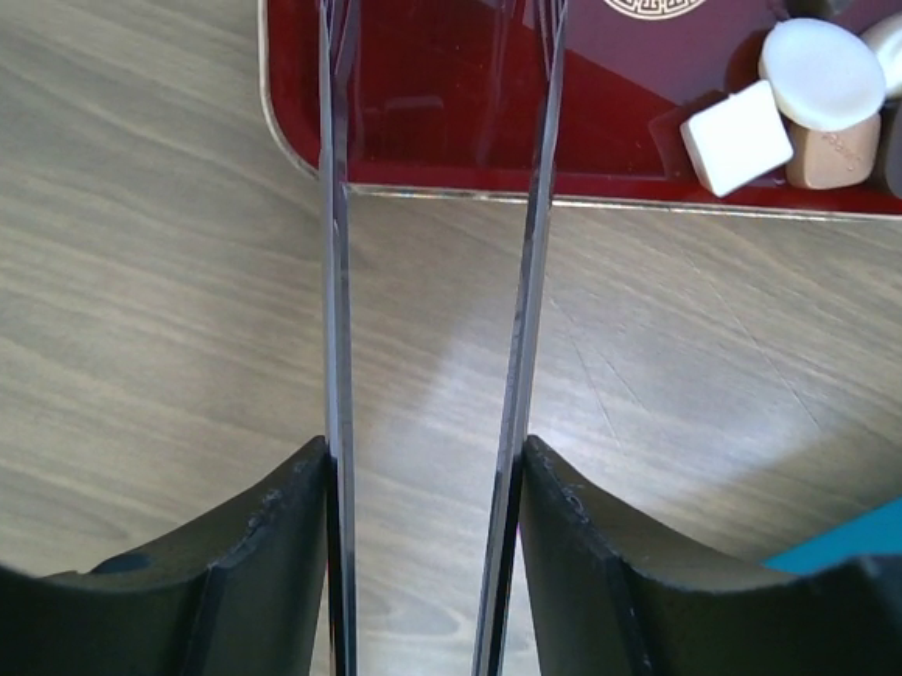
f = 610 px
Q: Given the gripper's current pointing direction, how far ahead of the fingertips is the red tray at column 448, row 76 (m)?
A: 0.122 meters.
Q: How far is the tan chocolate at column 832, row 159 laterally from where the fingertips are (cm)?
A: 13.8 centimeters to the right.
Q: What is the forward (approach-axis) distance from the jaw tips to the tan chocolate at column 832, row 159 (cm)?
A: 10.4 centimeters.
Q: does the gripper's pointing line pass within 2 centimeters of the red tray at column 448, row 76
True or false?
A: False.
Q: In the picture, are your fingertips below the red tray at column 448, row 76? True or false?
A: True.
